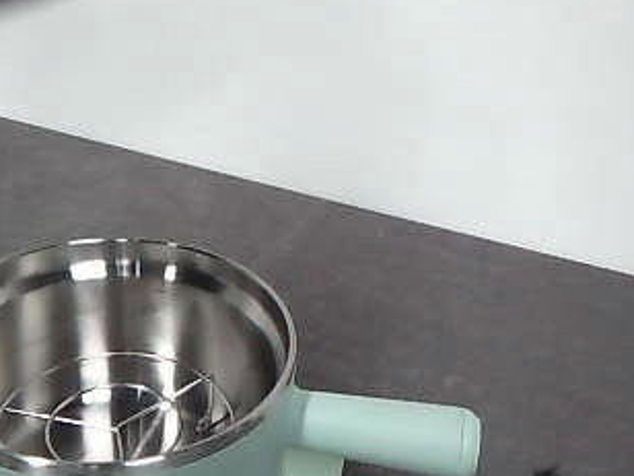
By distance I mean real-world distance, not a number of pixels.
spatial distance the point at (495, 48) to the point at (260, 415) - 45 centimetres
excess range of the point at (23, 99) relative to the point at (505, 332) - 23 centimetres
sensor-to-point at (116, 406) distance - 44 centimetres
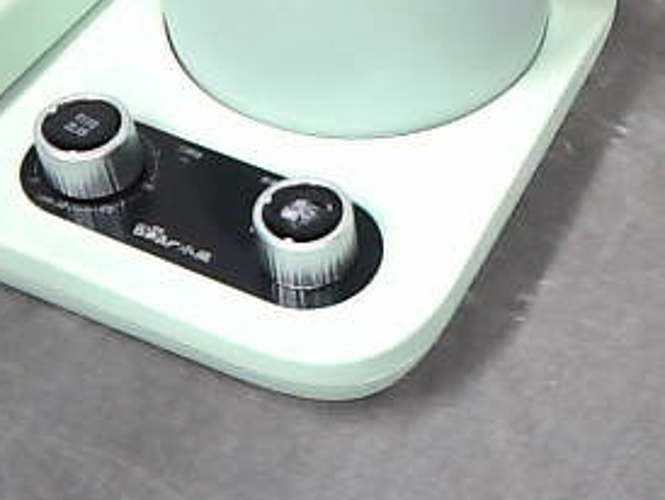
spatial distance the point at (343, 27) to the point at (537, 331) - 14 centimetres
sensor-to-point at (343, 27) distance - 36 centimetres
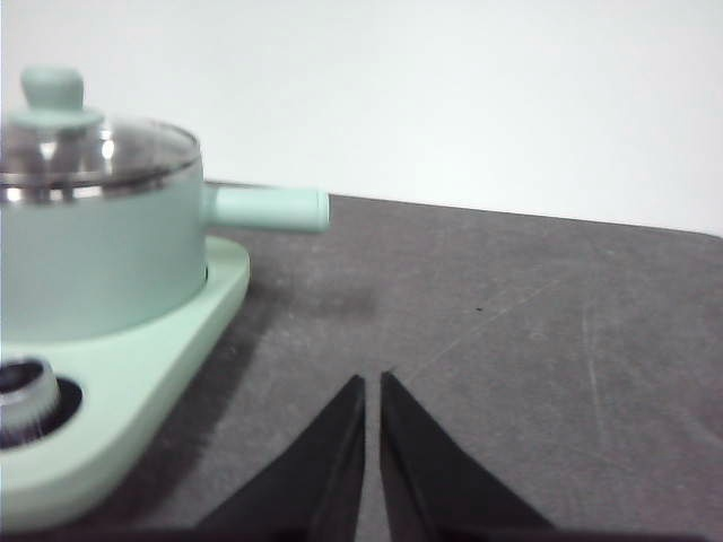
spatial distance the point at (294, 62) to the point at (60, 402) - 56 centimetres
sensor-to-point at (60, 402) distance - 24 centimetres
